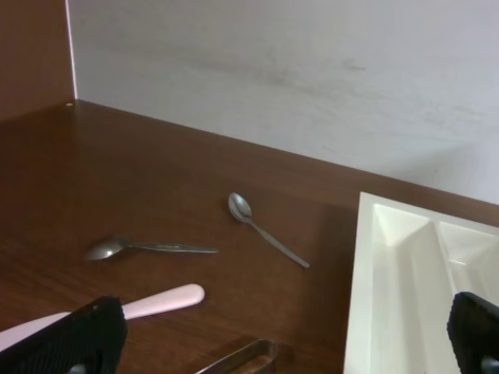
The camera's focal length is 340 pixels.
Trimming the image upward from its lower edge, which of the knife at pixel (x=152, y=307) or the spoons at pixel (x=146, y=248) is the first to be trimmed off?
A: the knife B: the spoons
A

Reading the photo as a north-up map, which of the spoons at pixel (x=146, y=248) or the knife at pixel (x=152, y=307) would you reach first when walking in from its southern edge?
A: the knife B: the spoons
A

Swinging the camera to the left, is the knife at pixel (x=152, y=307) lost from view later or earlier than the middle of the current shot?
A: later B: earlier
A

